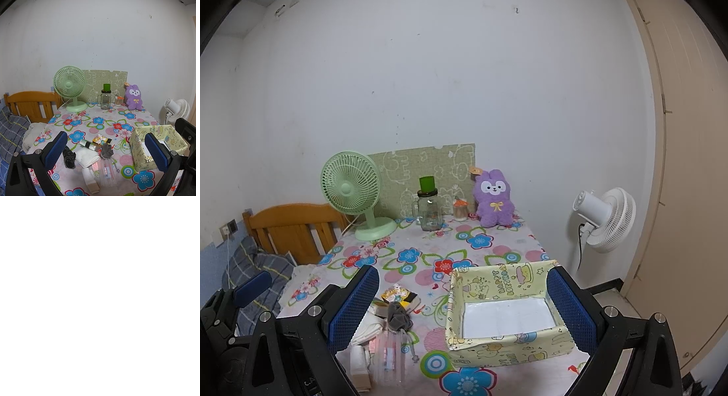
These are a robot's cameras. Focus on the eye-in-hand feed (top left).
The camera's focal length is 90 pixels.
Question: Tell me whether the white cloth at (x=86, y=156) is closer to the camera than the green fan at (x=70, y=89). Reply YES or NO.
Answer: YES

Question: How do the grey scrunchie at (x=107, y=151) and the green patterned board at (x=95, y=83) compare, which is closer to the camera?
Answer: The grey scrunchie

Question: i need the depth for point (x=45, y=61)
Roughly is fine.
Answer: 71 centimeters

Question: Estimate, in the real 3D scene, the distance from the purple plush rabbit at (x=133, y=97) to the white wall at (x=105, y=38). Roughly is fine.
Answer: 55 centimeters

